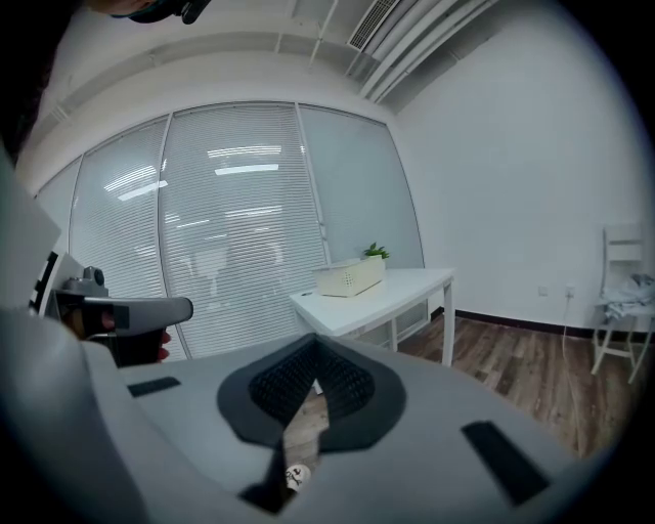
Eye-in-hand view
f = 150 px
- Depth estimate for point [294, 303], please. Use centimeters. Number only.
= 83.4
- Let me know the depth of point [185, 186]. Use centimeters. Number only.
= 77.7
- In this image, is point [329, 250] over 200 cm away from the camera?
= No
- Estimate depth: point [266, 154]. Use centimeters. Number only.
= 97.5
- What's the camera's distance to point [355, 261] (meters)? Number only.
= 1.006
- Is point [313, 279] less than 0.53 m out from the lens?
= No
